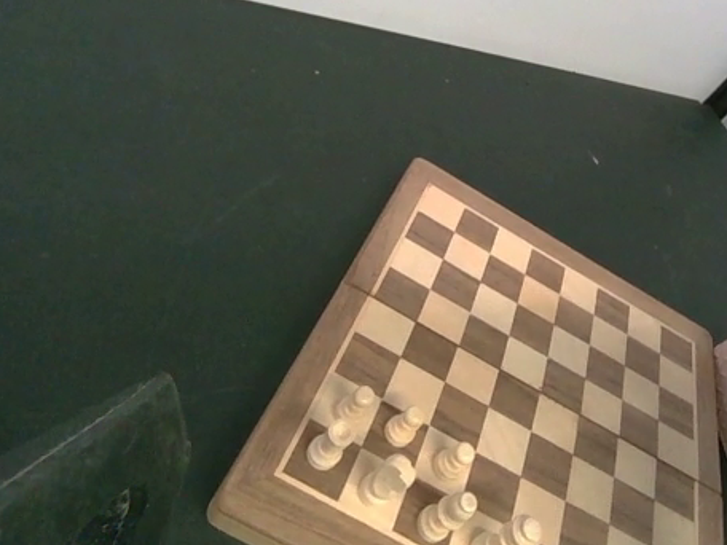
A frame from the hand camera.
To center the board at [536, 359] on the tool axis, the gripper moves 4.6 centimetres to the right and 19.5 centimetres down.
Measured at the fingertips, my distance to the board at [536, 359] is 32.3 centimetres.
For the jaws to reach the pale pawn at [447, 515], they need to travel 0.8 centimetres to the left, 18.2 centimetres down and 12.5 centimetres forward.
